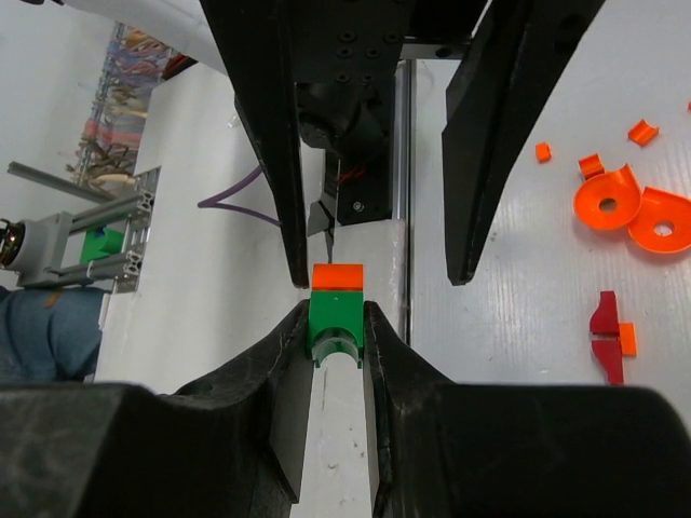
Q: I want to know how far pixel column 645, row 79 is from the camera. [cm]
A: Maybe 36.9 centimetres.
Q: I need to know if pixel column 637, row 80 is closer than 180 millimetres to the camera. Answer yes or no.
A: No.
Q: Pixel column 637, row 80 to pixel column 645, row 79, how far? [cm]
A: Just about 0.6 centimetres.
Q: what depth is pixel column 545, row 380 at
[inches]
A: 13.7 inches from the camera.
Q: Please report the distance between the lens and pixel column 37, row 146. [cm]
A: 186.0 centimetres or so.
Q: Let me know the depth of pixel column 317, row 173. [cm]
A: The camera is 57.8 centimetres from pixel column 317, row 173.
